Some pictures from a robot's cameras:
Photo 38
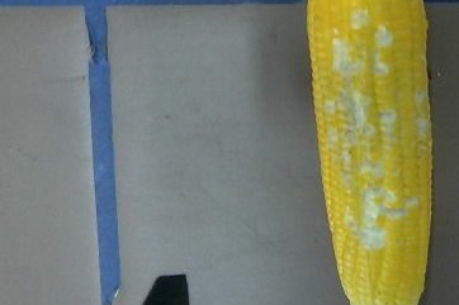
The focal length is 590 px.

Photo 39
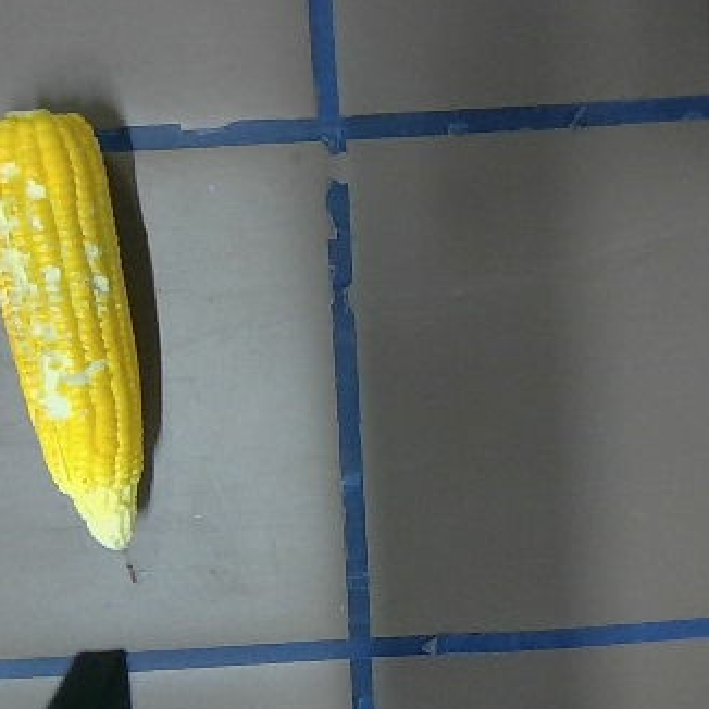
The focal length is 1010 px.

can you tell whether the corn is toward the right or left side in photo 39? Left.
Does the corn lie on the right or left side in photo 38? Right.
